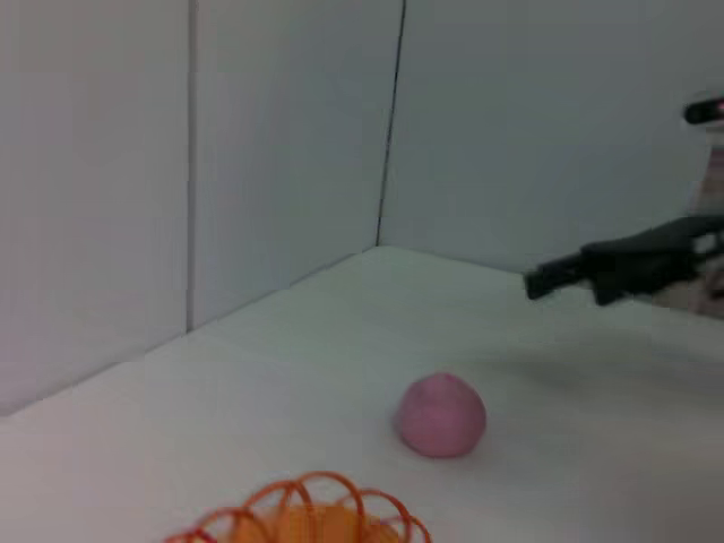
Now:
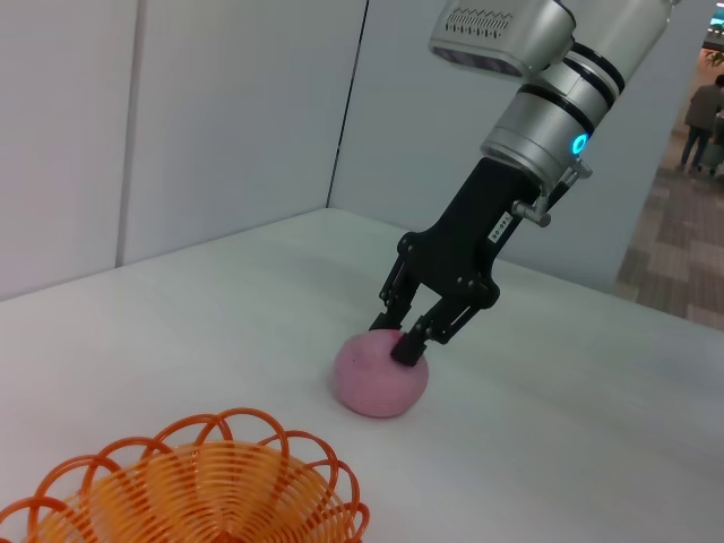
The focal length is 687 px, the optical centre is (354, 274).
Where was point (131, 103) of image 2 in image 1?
[186, 181]
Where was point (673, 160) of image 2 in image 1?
out of view
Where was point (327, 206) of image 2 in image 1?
[377, 243]
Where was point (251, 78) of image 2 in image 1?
[292, 136]
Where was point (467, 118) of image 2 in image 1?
[503, 143]
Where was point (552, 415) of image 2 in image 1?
[615, 439]
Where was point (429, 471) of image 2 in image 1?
[498, 509]
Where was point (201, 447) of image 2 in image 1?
[284, 511]
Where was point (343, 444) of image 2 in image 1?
[413, 489]
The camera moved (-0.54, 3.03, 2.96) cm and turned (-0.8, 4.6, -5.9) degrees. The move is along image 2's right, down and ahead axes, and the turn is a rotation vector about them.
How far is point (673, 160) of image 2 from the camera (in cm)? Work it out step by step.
In image 1: out of view, so can't triangulate
Depth ≈ 415.9 cm
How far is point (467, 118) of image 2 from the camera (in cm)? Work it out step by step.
In image 1: (503, 143)
Lens distortion: small
With the camera's turn undone = (503, 143) rotated by (0.8, -4.6, 5.9) degrees = (459, 148)
Disparity in y = 148 - 118 = 30 px
Pixels from centre = 148 - 274 = -126 px
Depth = (focal length × move down - pixels from centre × move ahead) / disparity = (687 × 3.03 - (-126) × 2.96) / 30 = (2081.61 - (-372.96)) / 30 = 2454.57 / 30 = 81.8 cm
